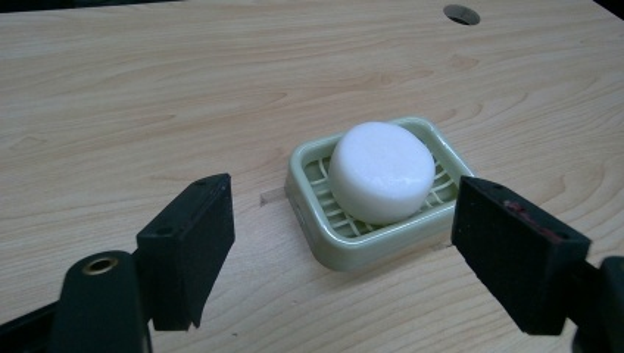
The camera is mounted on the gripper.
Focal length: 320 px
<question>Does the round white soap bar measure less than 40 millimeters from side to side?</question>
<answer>No.</answer>
